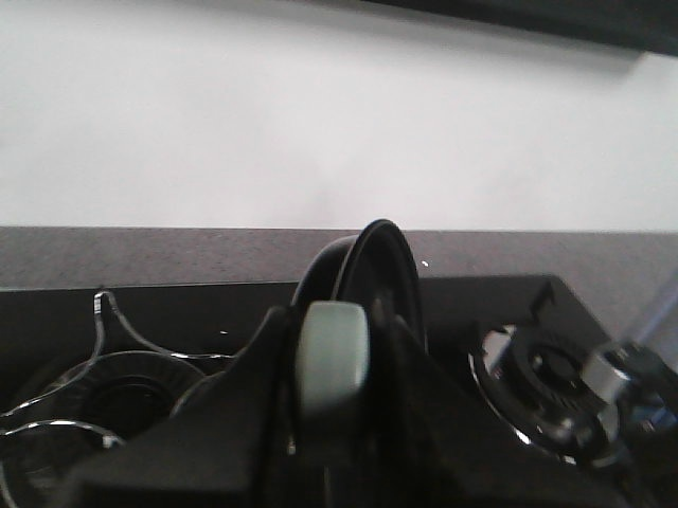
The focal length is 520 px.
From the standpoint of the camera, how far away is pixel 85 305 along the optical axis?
509 mm

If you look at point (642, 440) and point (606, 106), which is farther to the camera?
point (606, 106)

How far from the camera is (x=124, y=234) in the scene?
1.976 feet

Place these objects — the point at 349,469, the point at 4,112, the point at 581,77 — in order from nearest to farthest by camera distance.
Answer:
1. the point at 349,469
2. the point at 4,112
3. the point at 581,77

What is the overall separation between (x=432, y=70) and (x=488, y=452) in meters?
0.57

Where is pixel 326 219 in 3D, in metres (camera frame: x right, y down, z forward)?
(-0.018, -0.015, 0.692)

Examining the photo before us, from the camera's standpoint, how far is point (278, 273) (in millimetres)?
614

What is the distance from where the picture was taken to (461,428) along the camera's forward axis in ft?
0.24

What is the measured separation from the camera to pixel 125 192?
578 mm

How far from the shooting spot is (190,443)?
6.4 cm

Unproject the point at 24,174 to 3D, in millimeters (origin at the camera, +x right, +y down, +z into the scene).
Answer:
(-318, -57, 530)

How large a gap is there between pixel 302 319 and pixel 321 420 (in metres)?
0.03

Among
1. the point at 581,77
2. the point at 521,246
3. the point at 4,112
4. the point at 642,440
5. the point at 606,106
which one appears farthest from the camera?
the point at 521,246

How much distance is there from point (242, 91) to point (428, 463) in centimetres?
51.3

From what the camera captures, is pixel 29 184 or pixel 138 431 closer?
pixel 138 431

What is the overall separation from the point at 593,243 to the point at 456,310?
354 mm

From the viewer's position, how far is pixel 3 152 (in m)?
0.51

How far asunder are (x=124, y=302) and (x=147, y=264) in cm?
6.3

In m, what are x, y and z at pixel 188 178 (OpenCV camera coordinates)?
(-0.172, -0.059, 0.588)

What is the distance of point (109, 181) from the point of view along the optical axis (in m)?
0.56

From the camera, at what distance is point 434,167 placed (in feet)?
2.25

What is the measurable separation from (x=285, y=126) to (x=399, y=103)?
0.14m

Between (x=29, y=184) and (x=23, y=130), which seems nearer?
(x=23, y=130)
